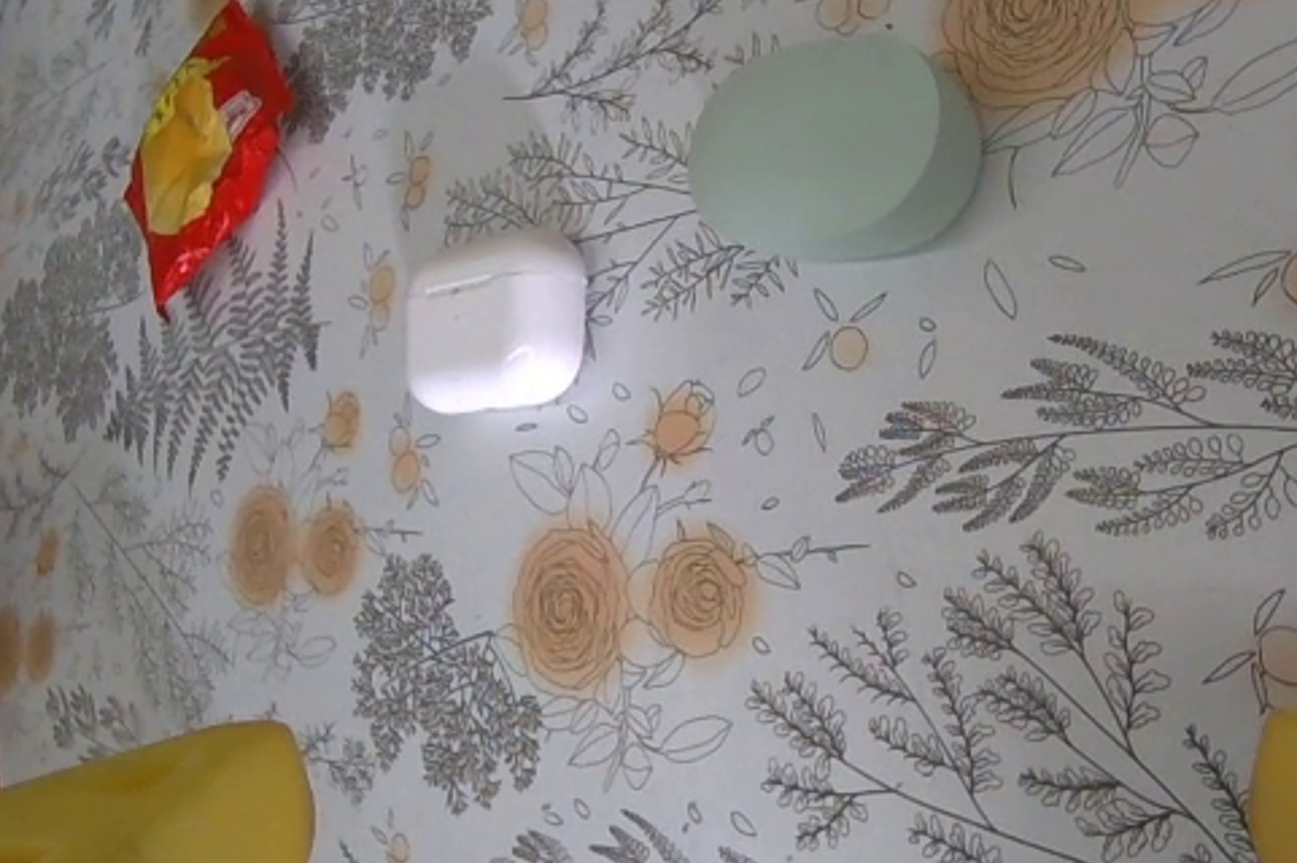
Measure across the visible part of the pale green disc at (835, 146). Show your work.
True span ≈ 6.0 cm
Edges: (691, 146), (982, 146)
Apparent span = 982 - 691 = 291 px
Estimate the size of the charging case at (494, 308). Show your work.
True span ≈ 4.3 cm
Edges: (488, 237), (504, 409)
Apparent span = √((504 - 488)² + (409 - 237)²) = 173 px
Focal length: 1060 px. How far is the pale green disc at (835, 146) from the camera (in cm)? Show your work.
Distance from the camera = focal length · true span / apparent span = 1060 · 6.0 / 291 = 21.9 cm
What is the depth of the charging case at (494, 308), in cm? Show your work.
Distance from the camera = focal length · true span / apparent span = 1060 · 4.3 / 173 = 26.3 cm
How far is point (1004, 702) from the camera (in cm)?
19.0
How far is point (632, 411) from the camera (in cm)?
25.5
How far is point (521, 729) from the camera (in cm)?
26.2
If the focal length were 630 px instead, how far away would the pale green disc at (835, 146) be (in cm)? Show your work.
Distance from the camera = focal length · true span / apparent span = 630 · 6.0 / 291 = 13.0 cm
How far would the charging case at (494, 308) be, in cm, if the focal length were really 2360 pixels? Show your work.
Distance from the camera = focal length · true span / apparent span = 2360 · 4.3 / 173 = 58.7 cm
